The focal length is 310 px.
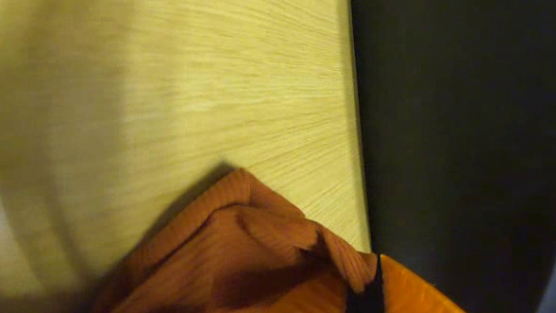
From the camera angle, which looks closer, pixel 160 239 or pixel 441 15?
pixel 160 239

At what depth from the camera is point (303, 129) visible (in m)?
0.221

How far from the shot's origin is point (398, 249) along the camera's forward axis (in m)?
0.291

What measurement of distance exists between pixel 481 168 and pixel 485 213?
0.146ft

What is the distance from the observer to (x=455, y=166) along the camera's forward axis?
214 mm

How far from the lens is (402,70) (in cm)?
23.7

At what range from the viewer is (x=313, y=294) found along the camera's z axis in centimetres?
10.6

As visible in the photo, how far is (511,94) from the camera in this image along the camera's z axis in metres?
0.160

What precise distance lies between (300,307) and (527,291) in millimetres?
230

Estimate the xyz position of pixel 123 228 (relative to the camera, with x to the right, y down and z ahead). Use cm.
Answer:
(-7.1, 3.5, 11.7)

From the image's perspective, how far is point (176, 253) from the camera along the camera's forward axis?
12.1cm

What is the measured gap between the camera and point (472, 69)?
0.181 m

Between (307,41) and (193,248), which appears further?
(307,41)

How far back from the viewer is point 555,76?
0.127m

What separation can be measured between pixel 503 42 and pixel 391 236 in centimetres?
24.3

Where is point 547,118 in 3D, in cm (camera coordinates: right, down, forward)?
(17.6, -2.6, 14.0)

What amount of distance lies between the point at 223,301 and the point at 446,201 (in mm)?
204

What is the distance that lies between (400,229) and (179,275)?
236mm

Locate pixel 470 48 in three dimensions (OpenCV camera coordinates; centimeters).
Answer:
(13.9, -9.3, 17.8)

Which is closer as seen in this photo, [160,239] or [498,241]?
[160,239]

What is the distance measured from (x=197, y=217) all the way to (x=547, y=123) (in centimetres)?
22.1
